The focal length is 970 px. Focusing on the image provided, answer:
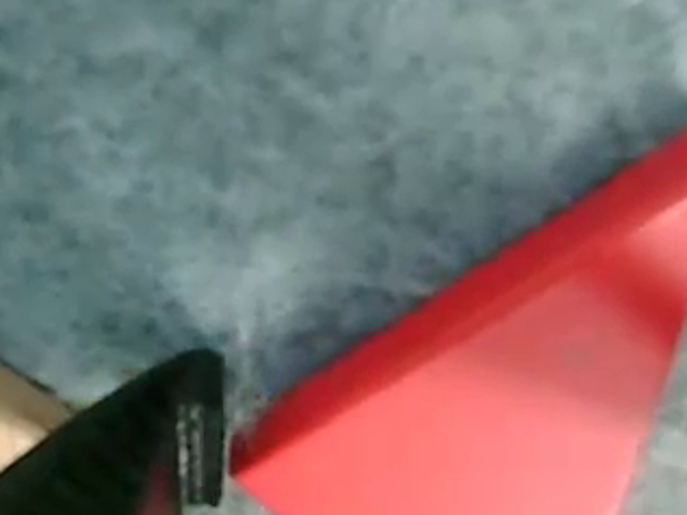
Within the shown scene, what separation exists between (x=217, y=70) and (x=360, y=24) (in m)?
0.015

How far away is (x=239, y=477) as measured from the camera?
0.119 metres

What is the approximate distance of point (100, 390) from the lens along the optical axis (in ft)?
0.399

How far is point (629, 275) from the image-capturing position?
104 mm

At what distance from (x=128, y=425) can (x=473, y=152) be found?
0.154ft

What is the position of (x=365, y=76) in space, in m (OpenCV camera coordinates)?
(0.002, -0.019, 0.100)

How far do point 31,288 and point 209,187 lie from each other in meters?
0.025

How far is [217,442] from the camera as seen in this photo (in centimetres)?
11.3

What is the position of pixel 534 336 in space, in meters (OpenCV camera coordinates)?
(0.021, 0.009, 0.109)

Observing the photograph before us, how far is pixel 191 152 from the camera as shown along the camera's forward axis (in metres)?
0.104

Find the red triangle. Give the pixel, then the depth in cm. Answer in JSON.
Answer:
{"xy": [542, 342], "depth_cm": 10.9}

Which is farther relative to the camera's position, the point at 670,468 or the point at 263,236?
the point at 670,468

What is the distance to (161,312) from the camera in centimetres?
11.5

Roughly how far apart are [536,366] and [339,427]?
2.3 centimetres

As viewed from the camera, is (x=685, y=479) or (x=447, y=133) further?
(x=685, y=479)

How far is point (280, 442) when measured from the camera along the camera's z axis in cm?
11.8

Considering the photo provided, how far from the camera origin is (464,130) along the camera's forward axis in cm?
10.4
